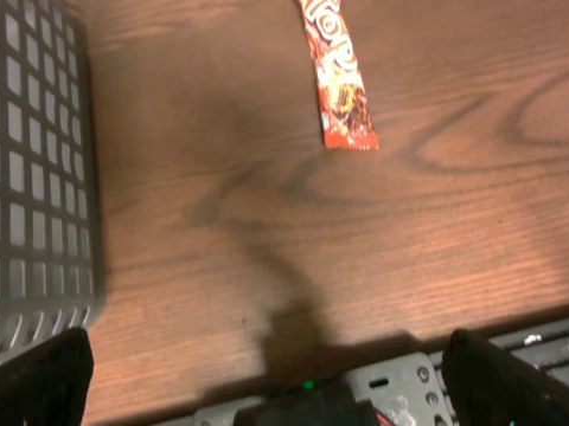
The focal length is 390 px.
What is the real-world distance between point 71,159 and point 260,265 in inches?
7.68

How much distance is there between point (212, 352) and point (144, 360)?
0.219ft

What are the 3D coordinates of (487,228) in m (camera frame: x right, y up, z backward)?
(0.182, -0.014, -0.355)

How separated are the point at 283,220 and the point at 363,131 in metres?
0.115

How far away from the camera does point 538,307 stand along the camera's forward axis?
34.0 cm

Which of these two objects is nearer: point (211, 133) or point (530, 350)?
point (530, 350)

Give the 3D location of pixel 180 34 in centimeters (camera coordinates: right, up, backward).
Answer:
(-11.4, 19.6, -41.6)

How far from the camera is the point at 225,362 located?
1.146 ft

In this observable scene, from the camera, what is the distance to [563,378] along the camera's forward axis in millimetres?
313

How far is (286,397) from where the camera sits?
1.006 ft

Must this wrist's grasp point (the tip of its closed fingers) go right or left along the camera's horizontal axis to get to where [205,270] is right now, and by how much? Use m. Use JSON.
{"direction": "left", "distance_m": 0.070}

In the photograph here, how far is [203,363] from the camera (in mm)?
350

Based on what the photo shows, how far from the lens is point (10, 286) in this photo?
0.720 ft

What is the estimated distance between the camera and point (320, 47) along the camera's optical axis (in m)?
0.377

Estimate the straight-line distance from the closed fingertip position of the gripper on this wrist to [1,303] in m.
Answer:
0.195

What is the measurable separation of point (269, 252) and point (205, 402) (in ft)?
0.486

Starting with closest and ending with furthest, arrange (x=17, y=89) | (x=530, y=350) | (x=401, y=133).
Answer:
(x=17, y=89), (x=530, y=350), (x=401, y=133)

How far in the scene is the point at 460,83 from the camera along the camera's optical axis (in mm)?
382

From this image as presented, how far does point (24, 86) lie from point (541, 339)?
44.7 cm

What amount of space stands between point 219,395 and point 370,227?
8.11 inches

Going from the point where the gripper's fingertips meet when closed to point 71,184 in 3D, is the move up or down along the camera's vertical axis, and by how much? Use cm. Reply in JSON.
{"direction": "up", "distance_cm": 5.9}

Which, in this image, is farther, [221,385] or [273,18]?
[273,18]

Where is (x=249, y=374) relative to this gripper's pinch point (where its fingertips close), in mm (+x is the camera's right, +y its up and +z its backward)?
(-26, -112, -251)

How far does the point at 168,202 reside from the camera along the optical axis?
0.381 meters

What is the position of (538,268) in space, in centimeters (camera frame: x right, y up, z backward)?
(22.1, -4.8, -34.6)

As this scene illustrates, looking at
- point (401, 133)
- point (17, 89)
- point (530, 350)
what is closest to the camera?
point (17, 89)

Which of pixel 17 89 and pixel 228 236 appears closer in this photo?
pixel 17 89
